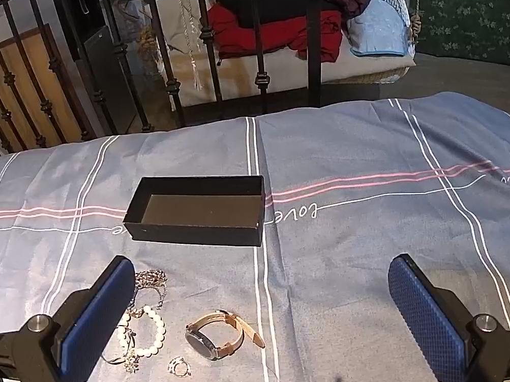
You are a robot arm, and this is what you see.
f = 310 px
How long is the empty black box at [197, 212], as best you can tell? -> 208 mm.
Between the gold watch at [219, 333] and the empty black box at [197, 212], how far is it? -> 198 mm.
Is the empty black box at [197, 212] or the gold watch at [219, 333] the nearer one? -> The gold watch.
